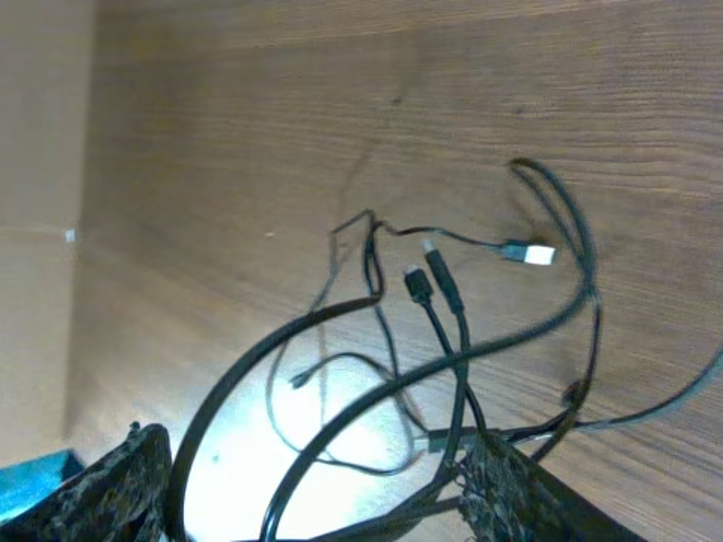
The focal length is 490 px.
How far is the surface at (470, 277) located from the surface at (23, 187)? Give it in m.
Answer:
Around 0.71 m
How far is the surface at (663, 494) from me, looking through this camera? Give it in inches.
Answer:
Around 12 in
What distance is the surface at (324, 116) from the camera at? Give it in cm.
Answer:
Around 45 cm
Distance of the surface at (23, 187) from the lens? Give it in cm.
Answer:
Around 72 cm
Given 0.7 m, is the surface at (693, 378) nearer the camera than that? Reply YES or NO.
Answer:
YES
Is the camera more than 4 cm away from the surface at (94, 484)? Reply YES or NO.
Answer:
YES
